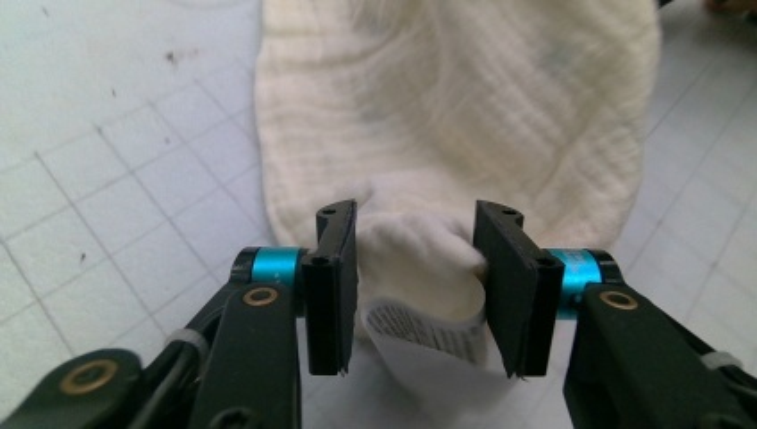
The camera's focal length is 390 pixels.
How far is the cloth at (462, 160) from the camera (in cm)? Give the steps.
True size ≈ 11.9 cm
Opposite edges: (263, 160), (640, 160)
Size in pixels = 640 - 263 = 377 px
Depth = focal length × true size / size in pixels = 390 × 11.9 / 377 = 12.3 cm
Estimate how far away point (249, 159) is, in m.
0.143
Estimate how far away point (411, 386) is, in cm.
9.6
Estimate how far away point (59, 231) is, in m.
0.120
